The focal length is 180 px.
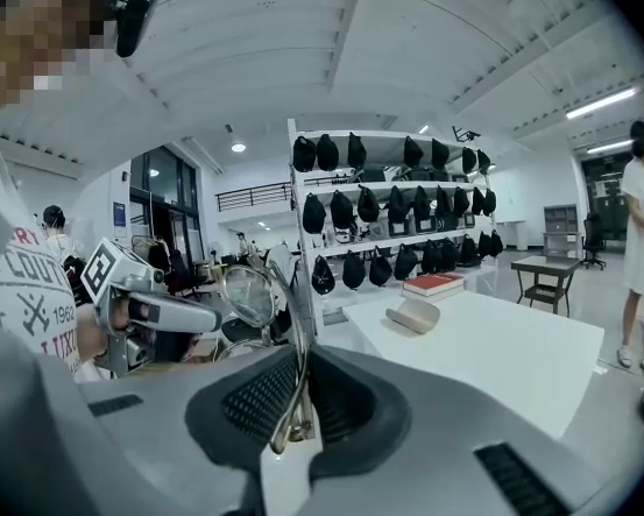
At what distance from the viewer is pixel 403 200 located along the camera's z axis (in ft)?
3.670

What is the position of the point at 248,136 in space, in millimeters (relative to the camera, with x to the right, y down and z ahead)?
(-2280, -3883, 4642)

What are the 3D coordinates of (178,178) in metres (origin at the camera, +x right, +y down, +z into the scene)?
(-4.557, -2.562, 4.308)

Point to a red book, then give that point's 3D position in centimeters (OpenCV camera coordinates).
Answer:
(434, 283), at (50.3, 11.4, 71.7)

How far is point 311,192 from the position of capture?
42.63 inches

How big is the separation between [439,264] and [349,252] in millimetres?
714

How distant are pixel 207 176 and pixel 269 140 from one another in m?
2.811

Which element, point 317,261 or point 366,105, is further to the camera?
point 366,105

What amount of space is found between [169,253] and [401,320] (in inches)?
167.49

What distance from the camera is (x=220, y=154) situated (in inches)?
203.54

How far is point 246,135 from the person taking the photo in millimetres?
4548

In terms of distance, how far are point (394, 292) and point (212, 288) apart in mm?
3813

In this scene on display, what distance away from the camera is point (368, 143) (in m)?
1.259

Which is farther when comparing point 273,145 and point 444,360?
point 273,145

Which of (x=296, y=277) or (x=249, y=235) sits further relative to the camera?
(x=249, y=235)

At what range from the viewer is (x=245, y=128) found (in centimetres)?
420.9

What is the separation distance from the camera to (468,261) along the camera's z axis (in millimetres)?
1321

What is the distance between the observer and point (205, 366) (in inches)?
2.58
